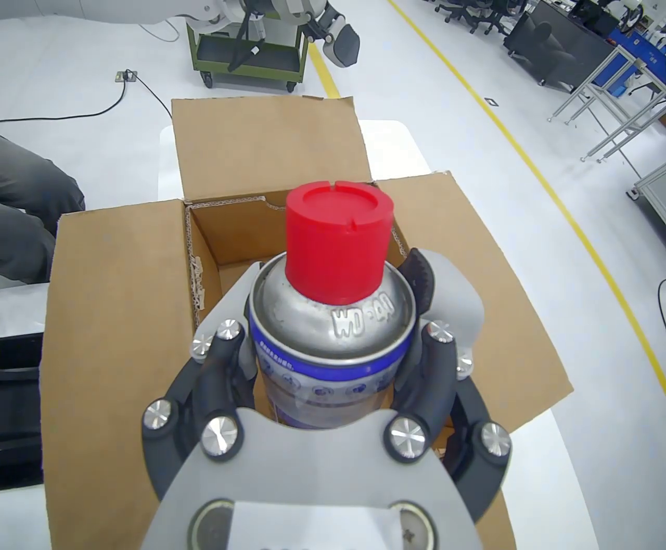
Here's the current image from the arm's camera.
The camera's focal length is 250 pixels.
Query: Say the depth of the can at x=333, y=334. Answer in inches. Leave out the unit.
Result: 3.1
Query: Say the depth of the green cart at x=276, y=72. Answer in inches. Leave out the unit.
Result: 57.0
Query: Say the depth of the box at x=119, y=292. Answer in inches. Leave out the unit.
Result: 8.3
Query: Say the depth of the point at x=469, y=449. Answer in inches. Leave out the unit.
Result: 2.5
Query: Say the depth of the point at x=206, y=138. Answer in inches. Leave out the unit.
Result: 10.9
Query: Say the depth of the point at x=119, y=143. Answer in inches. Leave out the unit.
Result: 44.6
